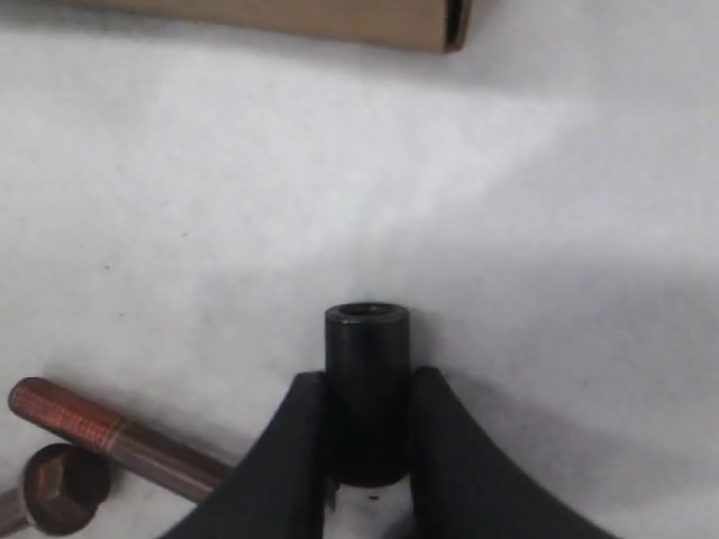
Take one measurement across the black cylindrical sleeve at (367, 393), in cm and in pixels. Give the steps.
Actual size ≈ 3.6 cm
Endpoints: (367, 302), (367, 486)
Apparent size = 486 - 302 = 184 px
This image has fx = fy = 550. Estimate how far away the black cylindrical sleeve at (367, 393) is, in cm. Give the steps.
Depth = focal length * actual size / apparent size = 550 * 3.6 / 184 = 10.8 cm
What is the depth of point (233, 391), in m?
0.12
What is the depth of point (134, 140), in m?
0.12
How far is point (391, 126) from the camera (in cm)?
11.6
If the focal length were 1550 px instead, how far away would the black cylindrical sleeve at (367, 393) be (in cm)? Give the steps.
Depth = focal length * actual size / apparent size = 1550 * 3.6 / 184 = 30.3 cm
